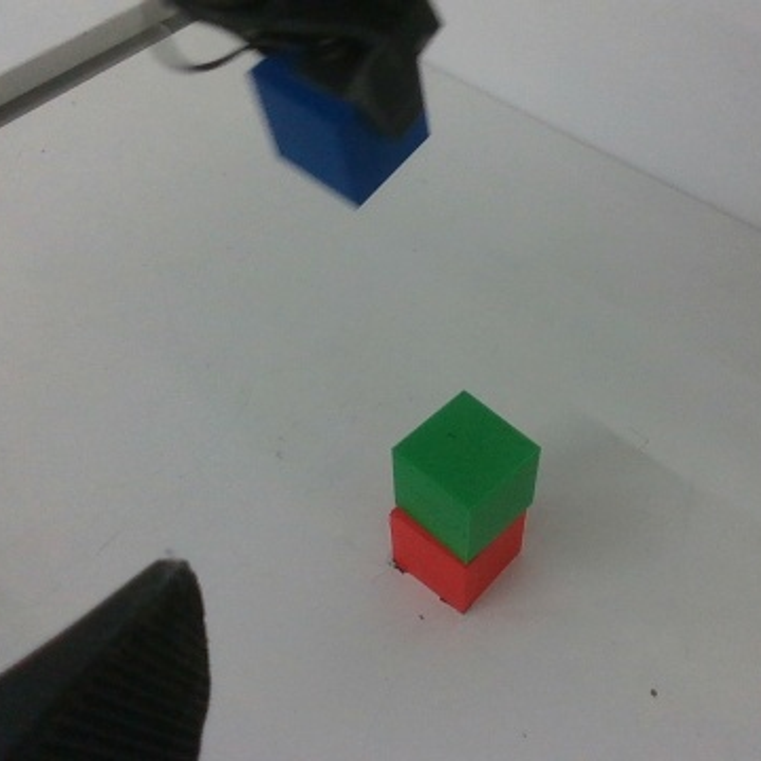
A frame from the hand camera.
So is the blue cube at (326, 138) left of the fingers, or right of them? Left.
Advance the TCP 5 inches along its approach direction: would it remain short of the red cube at (457, 580)? Answer yes or no. Yes.
Forward distance along the gripper's axis, fingertips to the blue cube at (326, 138), in inches? About 10.1 inches.
How far forward along the tool axis does the green cube at (468, 461) sit relative to the gripper's fingertips, in inches? About 11.5 inches.
how far left-right is the red cube at (457, 580) relative to the hand
Use inches. Left 0.1 inches.
